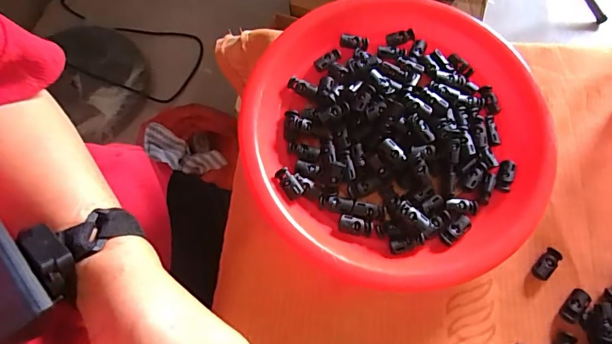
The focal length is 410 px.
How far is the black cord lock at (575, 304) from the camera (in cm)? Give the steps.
Edge pixels: (585, 291), (566, 321)
Real size ≈ 2.9 cm
Apparent size = √((585 - 566)² + (321 - 291)²) = 36 px
Depth = focal length · real size / apparent size = 410 · 2.9 / 36 = 33.0 cm
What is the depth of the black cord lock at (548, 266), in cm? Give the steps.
Edge pixels: (557, 250), (535, 278)
Real size ≈ 3.0 cm
Apparent size = √((557 - 535)² + (278 - 250)²) = 36 px
Depth = focal length · real size / apparent size = 410 · 3.0 / 36 = 34.2 cm
